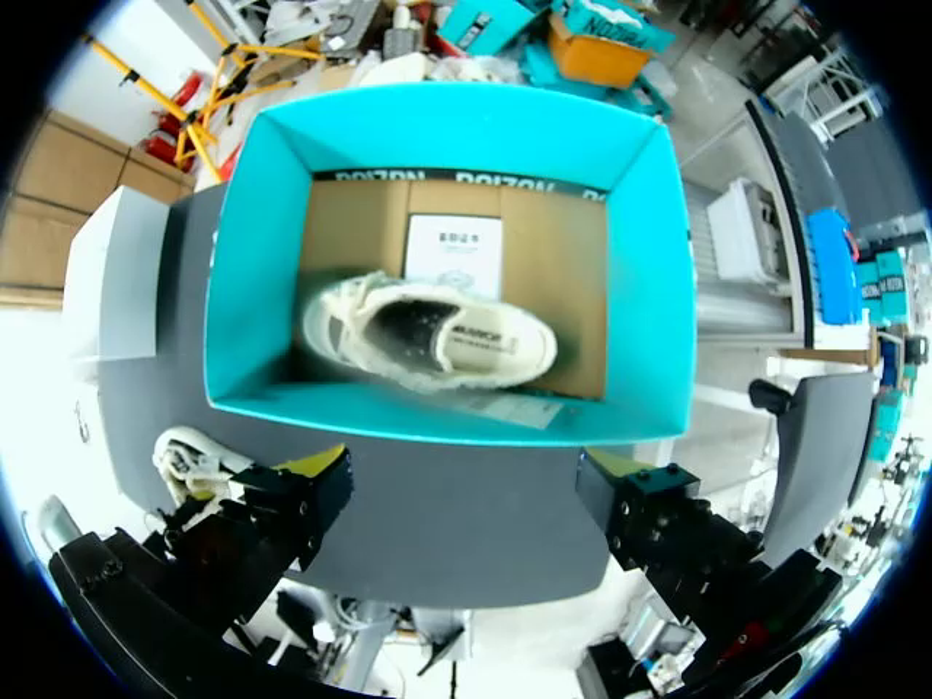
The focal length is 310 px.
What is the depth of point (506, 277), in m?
0.345
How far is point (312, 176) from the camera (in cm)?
32.4
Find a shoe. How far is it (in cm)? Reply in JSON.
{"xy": [431, 338], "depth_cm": 26.1}
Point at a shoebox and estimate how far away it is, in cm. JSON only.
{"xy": [325, 190], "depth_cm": 33.6}
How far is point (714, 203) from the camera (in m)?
0.406
